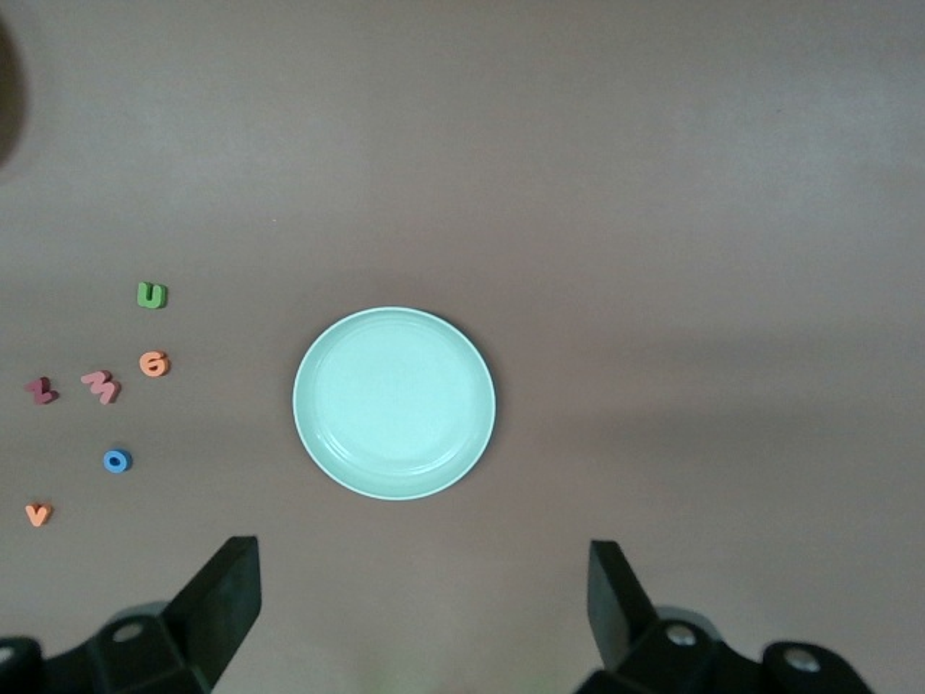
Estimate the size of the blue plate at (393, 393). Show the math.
True span ~ 19.8 cm
Edges: (294, 403), (495, 403)
Span in the image = 495 - 294 = 201 px
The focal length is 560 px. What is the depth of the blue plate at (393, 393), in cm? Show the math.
Depth = focal length * true span / span in the image = 560 * 19.8 / 201 = 55.2 cm
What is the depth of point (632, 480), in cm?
58.7
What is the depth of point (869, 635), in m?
0.619
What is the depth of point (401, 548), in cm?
61.1
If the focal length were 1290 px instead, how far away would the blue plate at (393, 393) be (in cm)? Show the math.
Depth = focal length * true span / span in the image = 1290 * 19.8 / 201 = 127.1 cm
